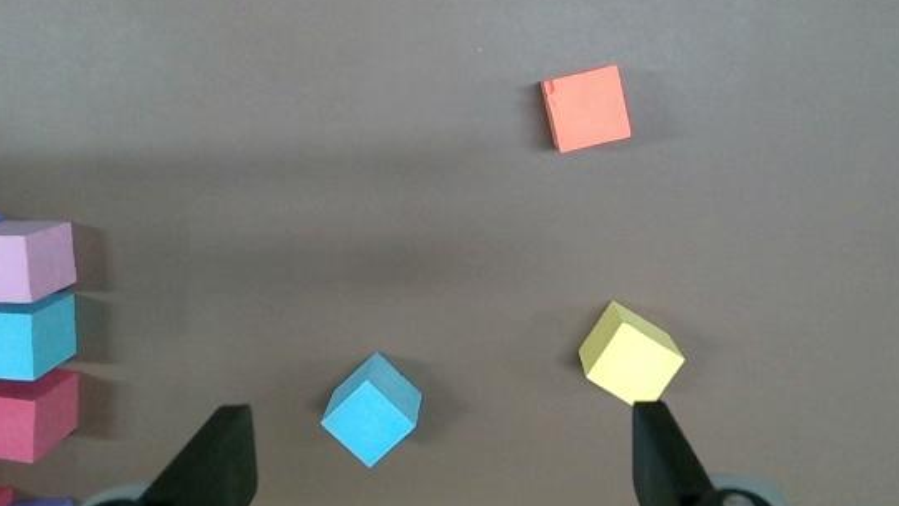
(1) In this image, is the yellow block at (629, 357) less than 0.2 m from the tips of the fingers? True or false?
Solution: false
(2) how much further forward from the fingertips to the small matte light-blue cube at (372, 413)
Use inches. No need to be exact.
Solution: 15 in
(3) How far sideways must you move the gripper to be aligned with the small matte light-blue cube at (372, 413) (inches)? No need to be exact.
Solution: left: 3 in
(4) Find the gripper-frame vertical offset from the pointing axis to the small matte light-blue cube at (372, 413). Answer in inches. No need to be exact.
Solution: down: 8 in
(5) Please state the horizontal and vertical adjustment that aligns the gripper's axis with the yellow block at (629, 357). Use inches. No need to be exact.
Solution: right: 5 in / down: 5 in
